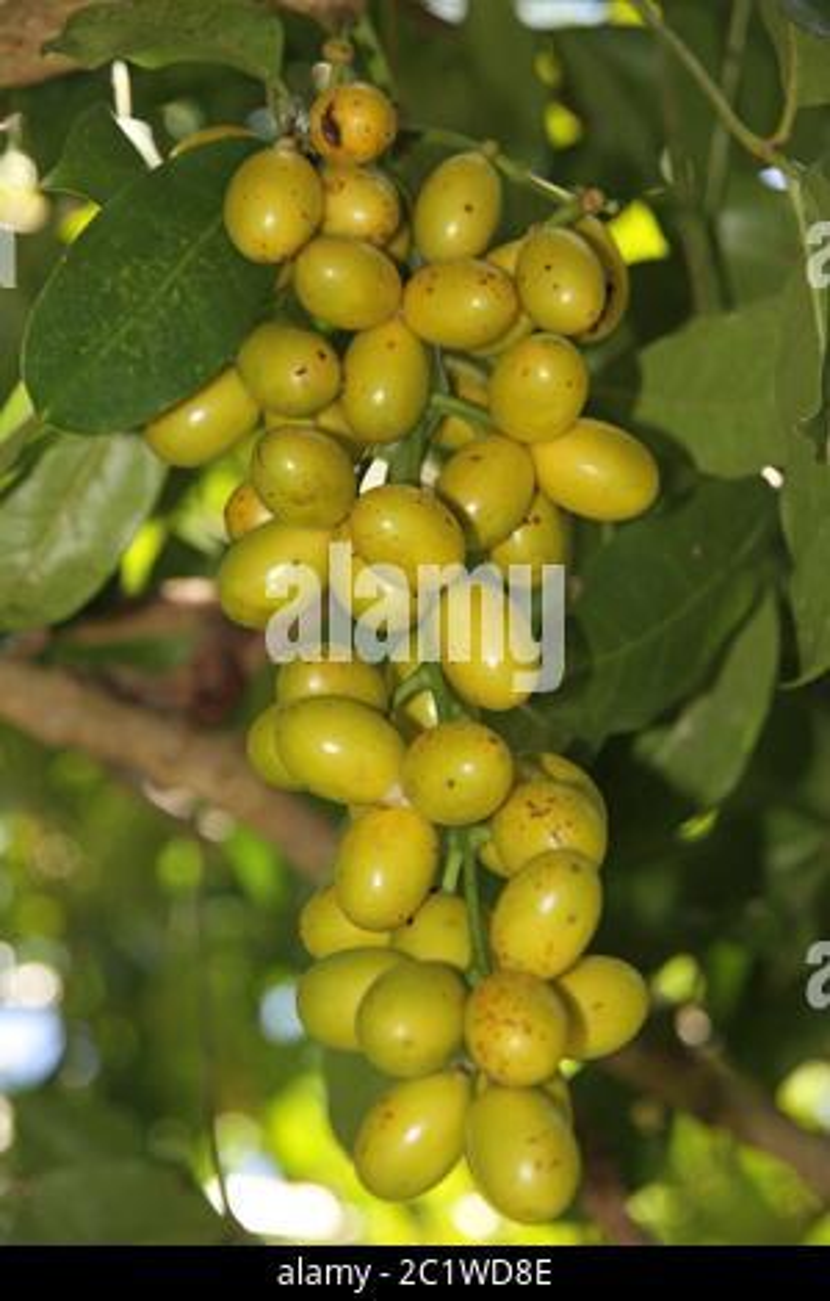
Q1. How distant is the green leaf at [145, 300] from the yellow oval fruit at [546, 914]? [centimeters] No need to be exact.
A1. 16 cm.

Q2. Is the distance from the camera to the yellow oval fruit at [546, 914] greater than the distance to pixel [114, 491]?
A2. No.

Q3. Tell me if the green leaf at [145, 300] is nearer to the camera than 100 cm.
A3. Yes.

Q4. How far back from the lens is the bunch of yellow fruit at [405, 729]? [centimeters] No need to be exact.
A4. 74 cm.

